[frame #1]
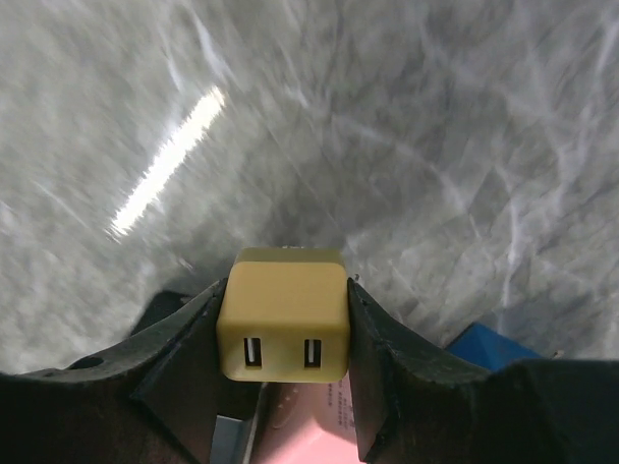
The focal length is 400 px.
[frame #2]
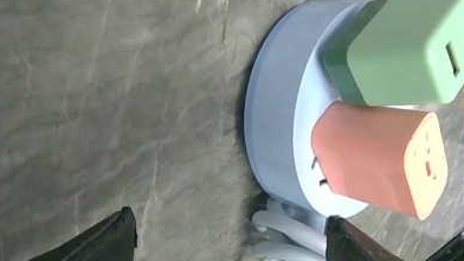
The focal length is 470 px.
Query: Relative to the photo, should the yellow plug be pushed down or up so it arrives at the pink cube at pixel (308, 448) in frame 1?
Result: down
